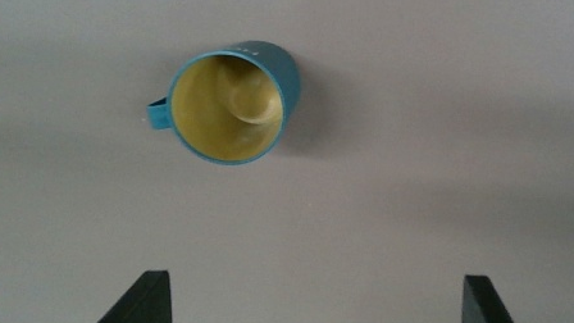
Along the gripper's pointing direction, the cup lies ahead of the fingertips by 0.285 m.
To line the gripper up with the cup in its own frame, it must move 0.028 m up.
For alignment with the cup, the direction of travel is left.
